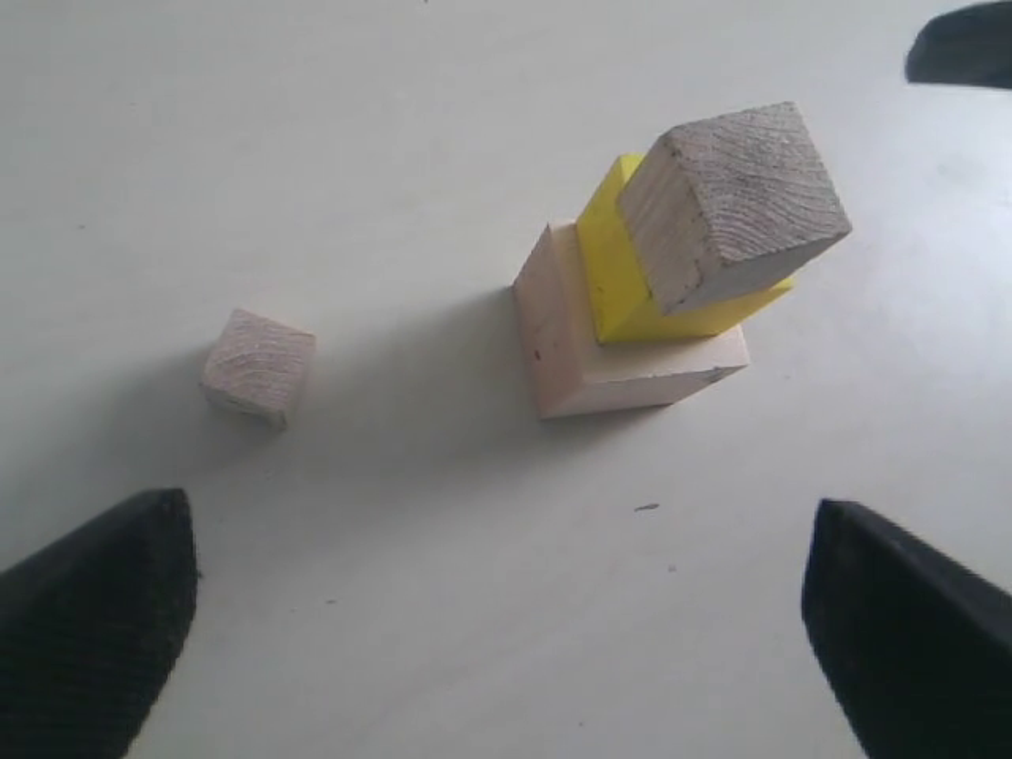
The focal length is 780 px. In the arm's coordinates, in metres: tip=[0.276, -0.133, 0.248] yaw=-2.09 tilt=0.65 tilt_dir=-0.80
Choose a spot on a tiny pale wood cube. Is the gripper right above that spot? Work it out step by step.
Tiny pale wood cube: at (258, 362)
Where the gripper would land: (389, 555)
Gap right in the image ~ -0.064 m
Gap up in the image ~ 0.082 m
Image right, in the arm's axes = (cos(yaw), sin(yaw)) = (cos(-2.09), sin(-2.09)) = (-0.496, -0.868)
Image up, in the arm's axes = (-sin(yaw), cos(yaw)) = (0.868, -0.496)
Move = gap right * image right + gap up * image up = -0.064 * (-0.496, -0.868) + 0.082 * (0.868, -0.496) = (0.103, 0.015) m
Goal = tip + move = (0.276, -0.133) + (0.103, 0.015) = (0.379, -0.118) m
Distance to move = sqrt(0.103**2 + 0.015**2) = 0.104 m
Lined up (within 0.02 m)? 0.104 >= 0.02, so no
